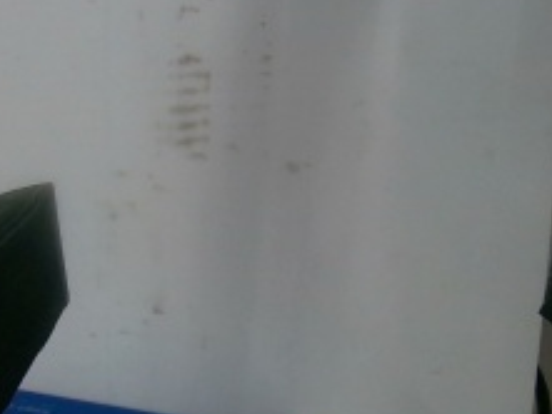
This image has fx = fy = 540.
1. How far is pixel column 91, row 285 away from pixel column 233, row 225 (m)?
0.121 m.
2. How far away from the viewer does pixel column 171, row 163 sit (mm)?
380 mm.
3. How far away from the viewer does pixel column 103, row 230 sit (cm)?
39.5 cm.
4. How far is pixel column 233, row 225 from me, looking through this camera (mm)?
377 mm.
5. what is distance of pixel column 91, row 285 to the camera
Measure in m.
0.402 m.
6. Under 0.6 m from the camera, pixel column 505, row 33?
Yes.
